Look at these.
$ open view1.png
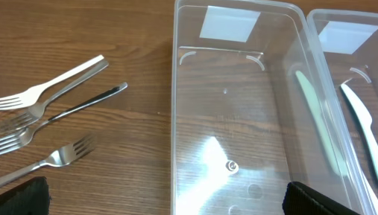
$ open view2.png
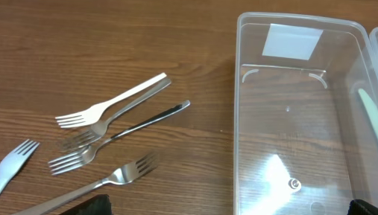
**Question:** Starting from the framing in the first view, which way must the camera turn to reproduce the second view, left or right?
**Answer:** left

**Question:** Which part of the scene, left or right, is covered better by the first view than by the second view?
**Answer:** right

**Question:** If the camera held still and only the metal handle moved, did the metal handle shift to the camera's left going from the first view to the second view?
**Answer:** no

